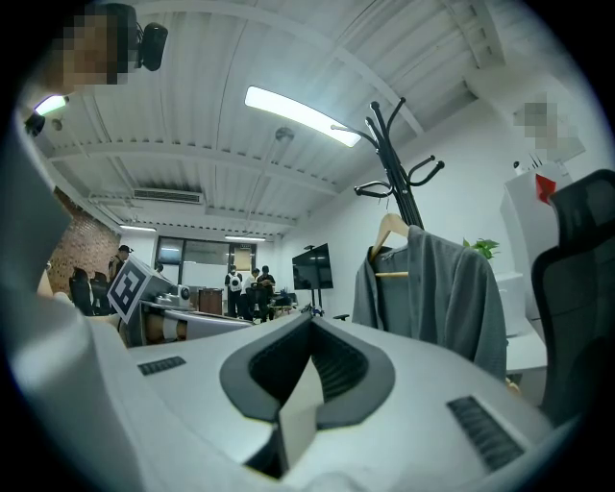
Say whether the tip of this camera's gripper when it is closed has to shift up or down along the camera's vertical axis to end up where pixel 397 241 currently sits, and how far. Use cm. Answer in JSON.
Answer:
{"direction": "up", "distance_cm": 9.3}

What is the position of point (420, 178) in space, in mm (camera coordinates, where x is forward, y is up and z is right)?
(1335, 771, 1280)

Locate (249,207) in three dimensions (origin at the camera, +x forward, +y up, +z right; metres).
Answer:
(3.142, 0.879, -1.392)

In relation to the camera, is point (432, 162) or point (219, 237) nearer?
point (432, 162)

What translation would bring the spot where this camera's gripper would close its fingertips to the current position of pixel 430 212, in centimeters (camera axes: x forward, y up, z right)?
(115.3, 39.7, 129.5)

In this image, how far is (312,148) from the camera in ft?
5.882

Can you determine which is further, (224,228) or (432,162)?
(224,228)

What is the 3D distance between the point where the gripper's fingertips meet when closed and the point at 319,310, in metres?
2.443

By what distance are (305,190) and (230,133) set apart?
65.93 inches

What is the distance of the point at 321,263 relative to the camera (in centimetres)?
230.7

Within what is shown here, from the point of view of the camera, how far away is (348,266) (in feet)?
7.323

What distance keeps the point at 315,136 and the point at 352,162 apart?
29.75 inches

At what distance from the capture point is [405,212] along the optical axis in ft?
1.134

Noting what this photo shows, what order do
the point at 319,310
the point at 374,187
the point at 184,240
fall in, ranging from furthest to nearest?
the point at 184,240 → the point at 319,310 → the point at 374,187

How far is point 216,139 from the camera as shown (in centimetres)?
143.4

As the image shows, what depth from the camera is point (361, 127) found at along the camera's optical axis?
4.714 feet

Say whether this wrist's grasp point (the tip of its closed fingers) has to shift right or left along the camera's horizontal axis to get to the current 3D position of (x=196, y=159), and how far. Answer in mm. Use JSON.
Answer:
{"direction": "left", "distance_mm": 1493}

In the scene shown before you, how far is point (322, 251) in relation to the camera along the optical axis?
2311mm

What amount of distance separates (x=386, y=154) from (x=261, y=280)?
131.19 inches

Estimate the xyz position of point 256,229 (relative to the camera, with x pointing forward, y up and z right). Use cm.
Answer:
(428.2, 48.7, -164.6)

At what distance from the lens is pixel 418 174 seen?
1.353 metres

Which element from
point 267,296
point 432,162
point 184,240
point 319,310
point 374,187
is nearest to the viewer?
point 432,162

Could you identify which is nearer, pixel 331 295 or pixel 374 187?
pixel 374 187

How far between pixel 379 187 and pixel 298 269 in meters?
2.090

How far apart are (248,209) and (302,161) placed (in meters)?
1.870

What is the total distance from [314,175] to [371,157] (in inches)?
38.32

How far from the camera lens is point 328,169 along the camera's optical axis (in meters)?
2.215
